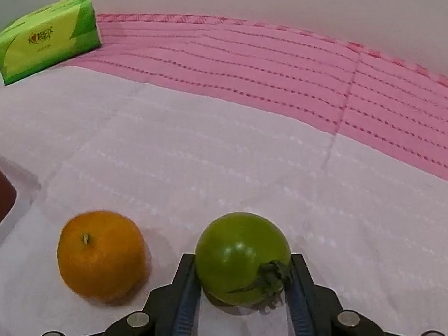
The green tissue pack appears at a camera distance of 9.9 in.
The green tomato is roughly 1.4 in across.
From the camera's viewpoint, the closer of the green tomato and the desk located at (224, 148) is the green tomato.
